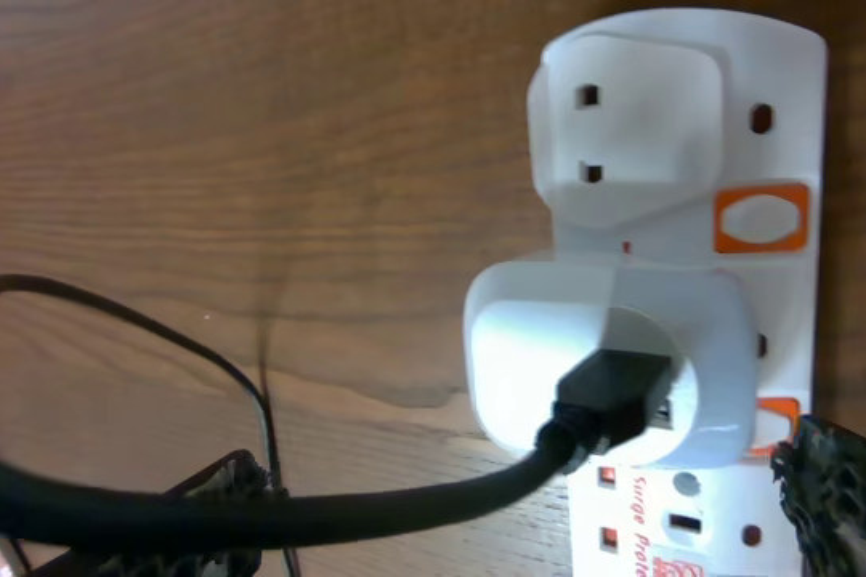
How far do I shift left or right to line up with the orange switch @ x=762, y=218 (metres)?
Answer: Right 0.06 m.
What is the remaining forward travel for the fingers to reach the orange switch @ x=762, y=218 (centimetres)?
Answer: 5 cm.
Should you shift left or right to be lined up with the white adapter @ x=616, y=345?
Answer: Right.
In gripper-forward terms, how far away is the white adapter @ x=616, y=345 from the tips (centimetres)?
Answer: 2 cm.
